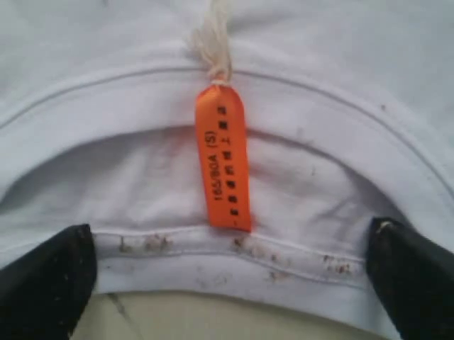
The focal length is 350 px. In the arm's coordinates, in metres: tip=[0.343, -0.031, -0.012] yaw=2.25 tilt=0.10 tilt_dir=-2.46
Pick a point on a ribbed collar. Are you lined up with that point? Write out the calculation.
Ribbed collar: pixel (234, 248)
Where the gripper would land: (230, 243)
Error right in the picture ≈ 0.002 m
Error up in the picture ≈ -0.002 m
Picture right, in the arm's axes = (cos(yaw), sin(yaw)) = (cos(2.25), sin(2.25)) = (-0.628, 0.778)
Picture up, in the arm's axes = (-sin(yaw), cos(yaw)) = (-0.778, -0.628)
Move = error right * picture right + error up * picture up = 0.002 * (-0.628, 0.778) + (-0.002) * (-0.778, -0.628) = (0.000, 0.003) m
New position = tip + move = (0.343, -0.031) + (0.000, 0.003) = (0.343, -0.028) m
Length of the move = sqrt(0.000^2 + 0.003^2) = 0.003 m
Lined up (within 0.02 m)? 0.003 < 0.02, so yes
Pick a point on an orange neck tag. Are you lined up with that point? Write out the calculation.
Orange neck tag: pixel (225, 158)
Where the gripper would land: (230, 243)
Error right in the picture ≈ -0.001 m
Error up in the picture ≈ 0.032 m
Picture right, in the arm's axes = (cos(yaw), sin(yaw)) = (cos(2.25), sin(2.25)) = (-0.628, 0.778)
Picture up, in the arm's axes = (-sin(yaw), cos(yaw)) = (-0.778, -0.628)
Move = error right * picture right + error up * picture up = -0.001 * (-0.628, 0.778) + 0.032 * (-0.778, -0.628) = (-0.024, -0.021) m
New position = tip + move = (0.343, -0.031) + (-0.024, -0.021) = (0.319, -0.052) m
Length of the move = sqrt((-0.024)^2 + (-0.021)^2) = 0.032 m
Lined up (within 0.02 m)? 0.032 >= 0.02, so no
